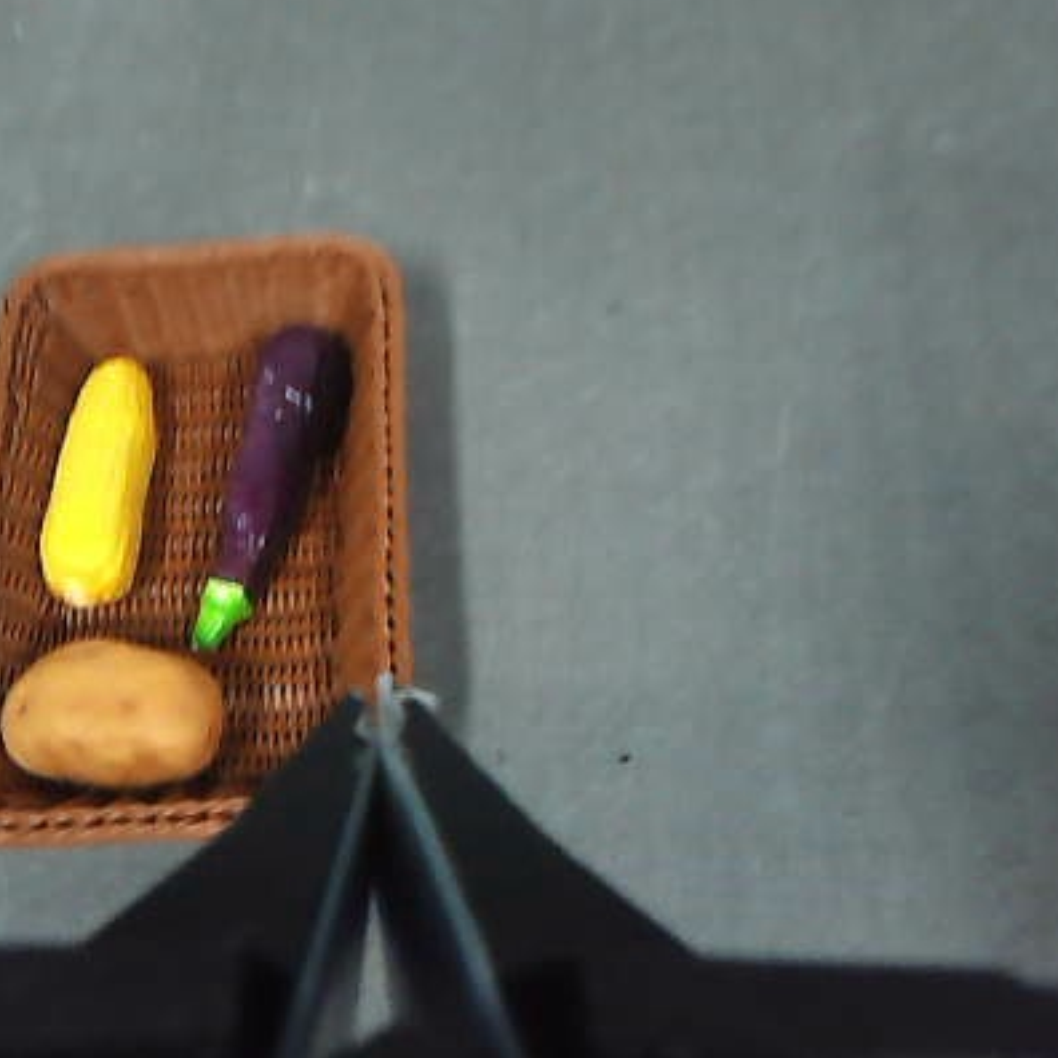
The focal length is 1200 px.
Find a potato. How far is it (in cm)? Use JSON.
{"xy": [108, 714], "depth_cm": 46.8}
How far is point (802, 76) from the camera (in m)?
0.696
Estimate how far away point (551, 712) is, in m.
0.520
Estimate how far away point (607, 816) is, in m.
0.498
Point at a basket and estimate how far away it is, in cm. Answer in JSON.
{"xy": [177, 541], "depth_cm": 56.9}
